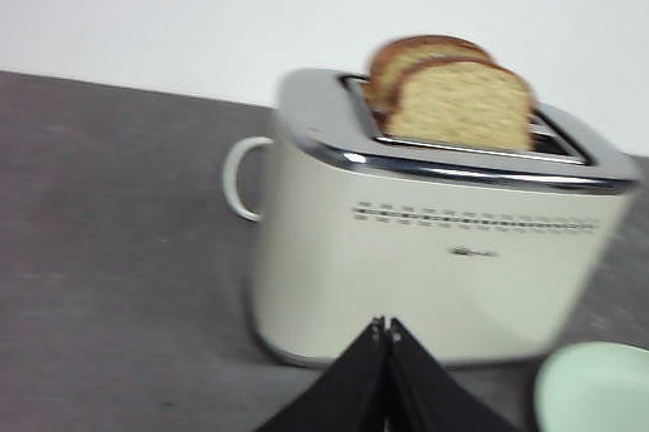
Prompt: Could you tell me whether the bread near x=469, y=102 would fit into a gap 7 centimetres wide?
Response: Yes.

